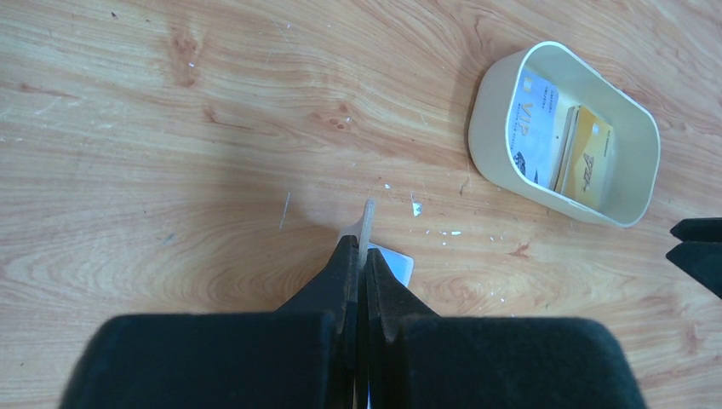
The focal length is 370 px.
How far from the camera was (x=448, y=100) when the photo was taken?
0.878 ft

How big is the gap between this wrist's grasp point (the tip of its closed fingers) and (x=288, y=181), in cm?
9.1

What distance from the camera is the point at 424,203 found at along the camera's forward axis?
0.868 feet

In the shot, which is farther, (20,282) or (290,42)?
(290,42)

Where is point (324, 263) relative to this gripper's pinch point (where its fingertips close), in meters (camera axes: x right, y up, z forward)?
(-0.026, -0.017, 0.084)

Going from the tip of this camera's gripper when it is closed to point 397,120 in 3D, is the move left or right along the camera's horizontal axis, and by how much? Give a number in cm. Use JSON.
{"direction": "right", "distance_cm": 2.1}

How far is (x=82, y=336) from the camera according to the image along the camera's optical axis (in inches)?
7.00

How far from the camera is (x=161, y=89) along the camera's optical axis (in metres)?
0.19

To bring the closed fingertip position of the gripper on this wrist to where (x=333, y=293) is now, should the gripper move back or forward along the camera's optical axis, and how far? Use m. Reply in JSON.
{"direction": "back", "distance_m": 0.056}

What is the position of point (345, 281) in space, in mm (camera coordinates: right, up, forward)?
(-6, -20, 102)

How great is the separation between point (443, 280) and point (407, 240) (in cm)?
4.6

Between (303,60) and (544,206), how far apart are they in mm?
238

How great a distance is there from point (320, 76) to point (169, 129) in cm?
9.0

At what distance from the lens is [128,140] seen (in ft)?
0.59

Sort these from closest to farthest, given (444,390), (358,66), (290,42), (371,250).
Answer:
(444,390), (371,250), (290,42), (358,66)

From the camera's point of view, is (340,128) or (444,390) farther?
(340,128)

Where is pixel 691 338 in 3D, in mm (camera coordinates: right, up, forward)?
(423, -170, 474)

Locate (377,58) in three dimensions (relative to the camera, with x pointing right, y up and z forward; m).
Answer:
(0.007, 0.098, 0.240)

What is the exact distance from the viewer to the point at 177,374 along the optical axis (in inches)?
1.23

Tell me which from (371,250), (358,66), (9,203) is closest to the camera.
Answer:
(371,250)

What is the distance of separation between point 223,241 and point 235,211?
0.02 meters

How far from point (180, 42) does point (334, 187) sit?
0.374 feet

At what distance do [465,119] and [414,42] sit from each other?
0.07m

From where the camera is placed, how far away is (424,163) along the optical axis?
0.860ft

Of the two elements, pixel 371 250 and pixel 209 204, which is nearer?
pixel 371 250

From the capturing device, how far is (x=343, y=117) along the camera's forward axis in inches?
9.12

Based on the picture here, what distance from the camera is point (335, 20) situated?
0.23m
